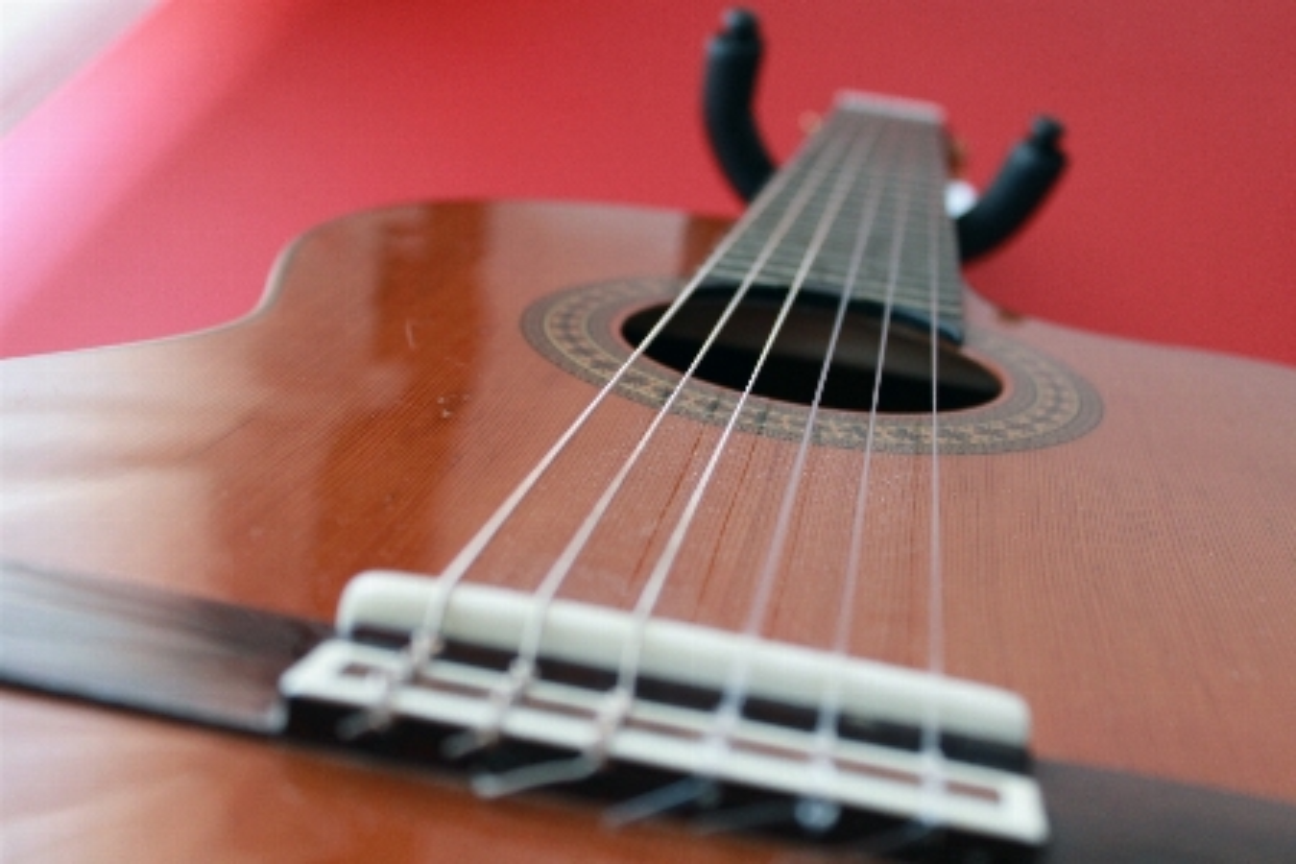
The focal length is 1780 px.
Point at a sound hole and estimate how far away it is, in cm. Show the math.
Location: (807, 355)
Opposite edges: (626, 321), (1000, 387)
Apparent size = √((1000 - 626)² + (387 - 321)²) = 380 px
Physical size ≈ 8.2 cm
Distance from the camera = focal length × physical size / apparent size = 1780 × 8.2 / 380 = 38.4 cm
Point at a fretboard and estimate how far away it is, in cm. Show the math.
Location: (859, 211)
Opposite edges: (709, 277), (946, 180)
Apparent size = √((946 - 709)² + (277 - 180)²) = 256 px
Physical size ≈ 6.4 cm
Distance from the camera = focal length × physical size / apparent size = 1780 × 6.4 / 256 = 44.5 cm
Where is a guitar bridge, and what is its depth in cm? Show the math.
Location: (672, 718)
Opposite edges: (309, 655), (1035, 781)
Apparent size = √((1035 - 309)² + (781 - 655)²) = 737 px
Physical size ≈ 9.7 cm
Distance from the camera = focal length × physical size / apparent size = 1780 × 9.7 / 737 = 23.4 cm
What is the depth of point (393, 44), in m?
0.626
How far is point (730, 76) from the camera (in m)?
0.508
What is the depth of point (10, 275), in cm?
52.1
